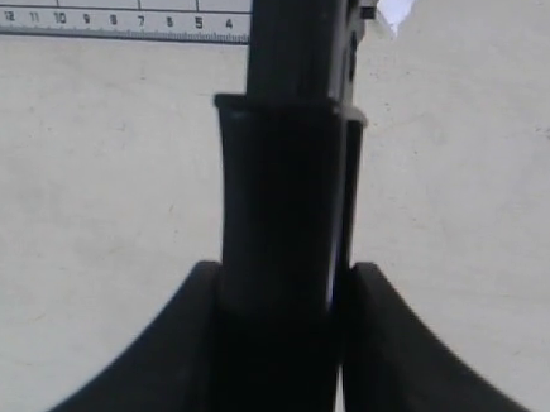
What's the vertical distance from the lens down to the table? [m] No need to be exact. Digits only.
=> 0.22
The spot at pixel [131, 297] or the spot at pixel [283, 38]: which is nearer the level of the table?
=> spot at pixel [131, 297]
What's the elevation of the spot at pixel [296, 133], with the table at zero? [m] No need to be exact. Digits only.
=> 0.14
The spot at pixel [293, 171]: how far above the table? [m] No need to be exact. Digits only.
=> 0.14
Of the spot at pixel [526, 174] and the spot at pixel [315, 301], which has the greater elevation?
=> spot at pixel [315, 301]
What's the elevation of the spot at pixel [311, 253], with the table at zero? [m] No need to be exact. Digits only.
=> 0.14
